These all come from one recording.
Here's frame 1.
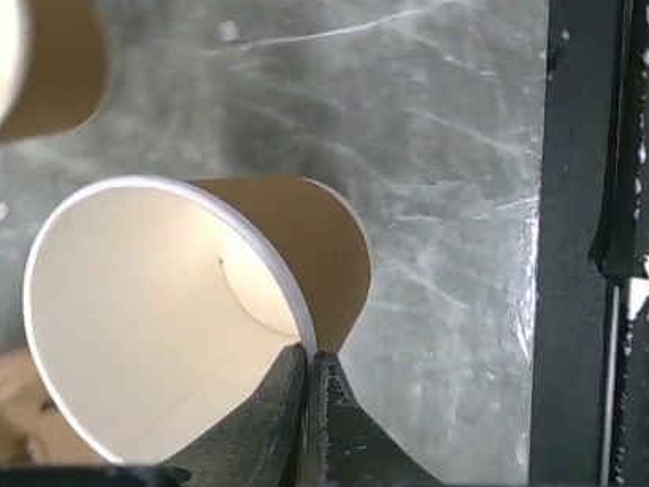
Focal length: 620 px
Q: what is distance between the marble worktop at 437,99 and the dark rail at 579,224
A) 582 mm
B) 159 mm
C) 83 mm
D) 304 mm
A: C) 83 mm
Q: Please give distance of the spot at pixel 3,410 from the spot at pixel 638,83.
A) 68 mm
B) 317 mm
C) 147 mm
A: B) 317 mm
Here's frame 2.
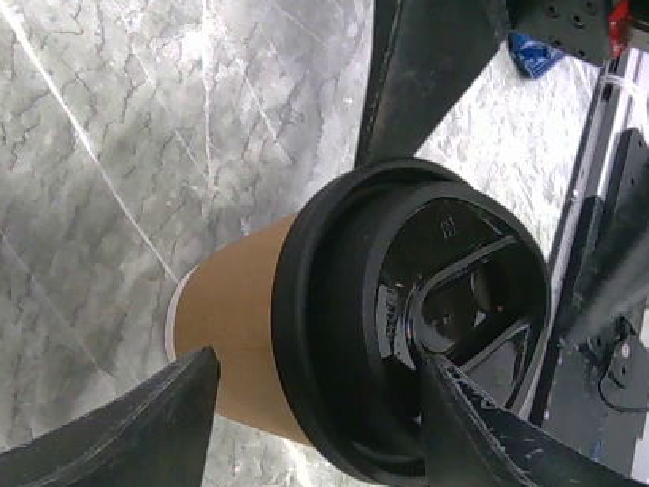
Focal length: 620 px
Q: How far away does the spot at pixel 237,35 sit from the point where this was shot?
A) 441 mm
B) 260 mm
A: B) 260 mm
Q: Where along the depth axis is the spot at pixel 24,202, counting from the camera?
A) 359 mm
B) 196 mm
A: B) 196 mm
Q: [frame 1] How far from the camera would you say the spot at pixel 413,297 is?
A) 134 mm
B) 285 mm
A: B) 285 mm
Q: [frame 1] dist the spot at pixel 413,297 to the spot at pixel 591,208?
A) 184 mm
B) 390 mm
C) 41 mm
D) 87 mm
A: D) 87 mm
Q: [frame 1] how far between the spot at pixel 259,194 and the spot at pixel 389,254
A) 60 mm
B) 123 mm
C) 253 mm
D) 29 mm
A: B) 123 mm
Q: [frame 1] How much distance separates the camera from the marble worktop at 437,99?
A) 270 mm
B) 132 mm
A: A) 270 mm
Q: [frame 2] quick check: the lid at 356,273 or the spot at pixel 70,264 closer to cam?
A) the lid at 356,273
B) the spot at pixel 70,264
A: A) the lid at 356,273
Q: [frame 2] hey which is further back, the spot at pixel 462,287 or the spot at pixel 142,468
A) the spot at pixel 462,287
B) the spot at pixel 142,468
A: A) the spot at pixel 462,287
